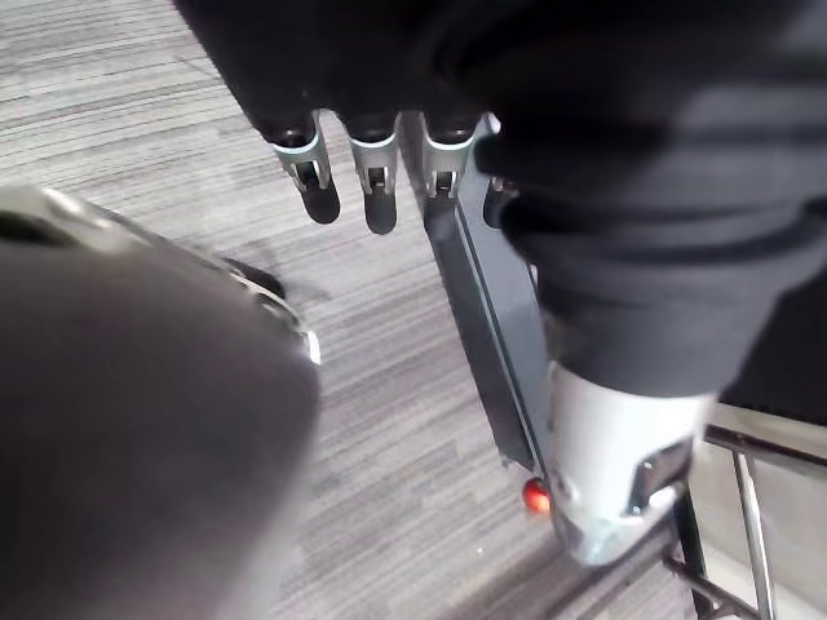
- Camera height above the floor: 62.7 cm.
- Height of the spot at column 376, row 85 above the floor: 54.5 cm.
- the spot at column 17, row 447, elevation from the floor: 51.2 cm.
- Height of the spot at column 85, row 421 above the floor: 50.0 cm.
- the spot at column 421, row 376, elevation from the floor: 0.0 cm.
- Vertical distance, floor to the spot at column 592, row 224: 57.8 cm.
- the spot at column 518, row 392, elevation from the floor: 15.1 cm.
